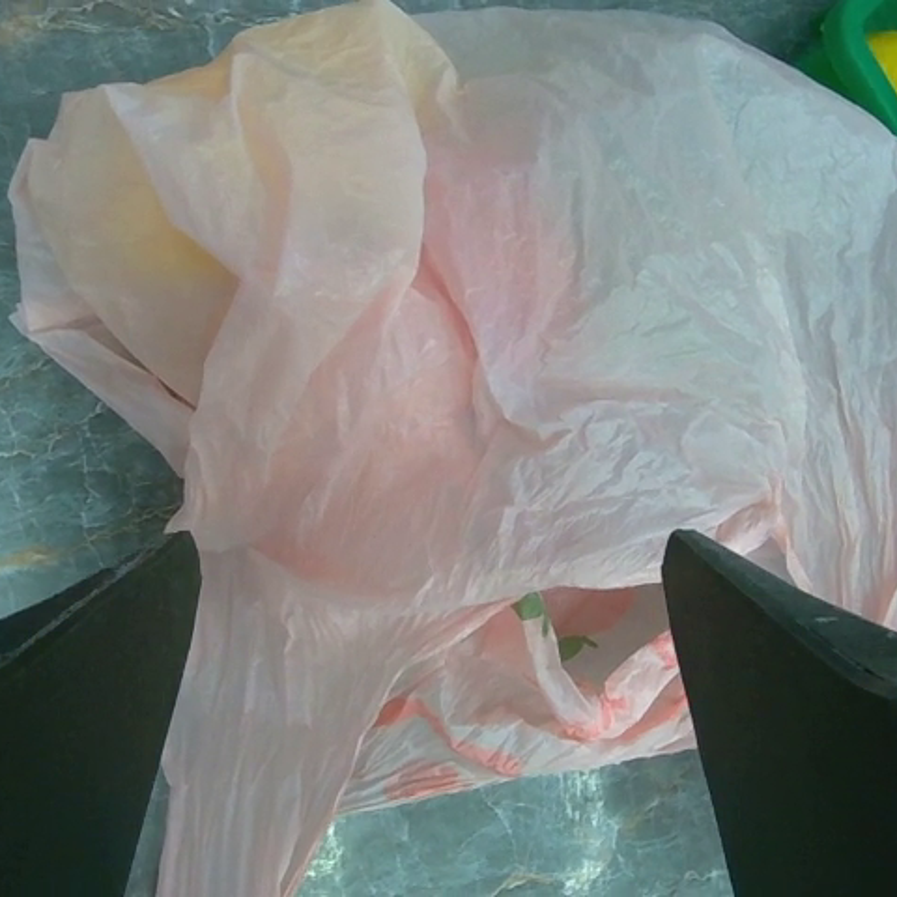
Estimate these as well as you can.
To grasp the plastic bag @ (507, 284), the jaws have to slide right.
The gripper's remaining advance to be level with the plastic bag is 3 in.
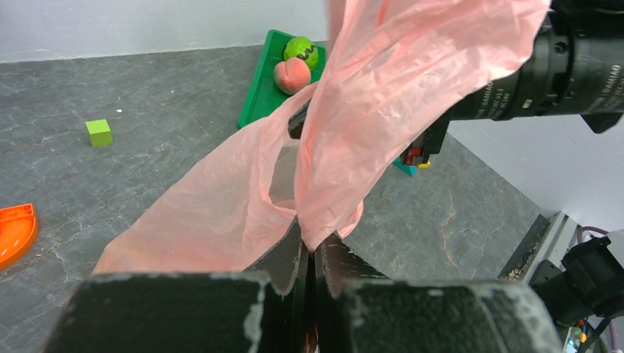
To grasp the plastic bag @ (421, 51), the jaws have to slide right.
